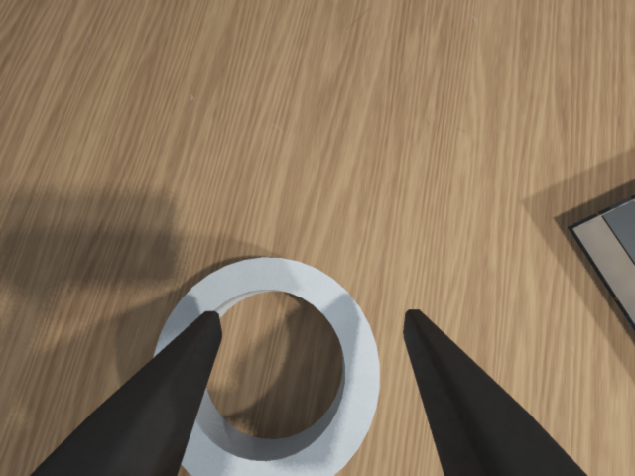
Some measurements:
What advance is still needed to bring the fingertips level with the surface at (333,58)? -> 0.147 m
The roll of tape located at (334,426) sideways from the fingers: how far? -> 0.010 m to the right
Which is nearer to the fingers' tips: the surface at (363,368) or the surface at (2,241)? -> the surface at (363,368)
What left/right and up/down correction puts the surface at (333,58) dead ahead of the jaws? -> 0.012 m to the right / 0.097 m up
